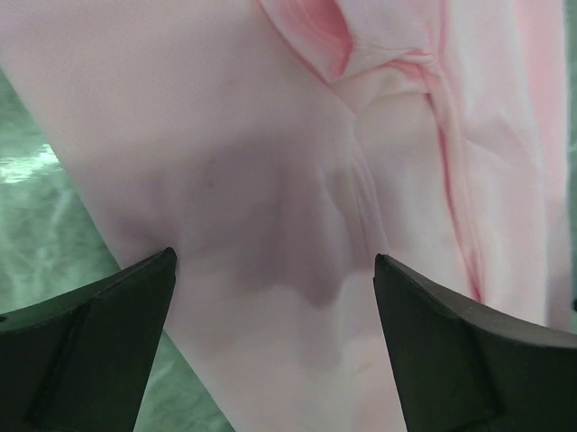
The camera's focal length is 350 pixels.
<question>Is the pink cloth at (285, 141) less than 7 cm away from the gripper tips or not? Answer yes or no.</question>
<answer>Yes</answer>
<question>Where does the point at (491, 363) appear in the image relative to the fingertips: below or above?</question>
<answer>Below</answer>
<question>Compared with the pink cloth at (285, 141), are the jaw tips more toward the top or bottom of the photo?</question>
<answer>Bottom</answer>
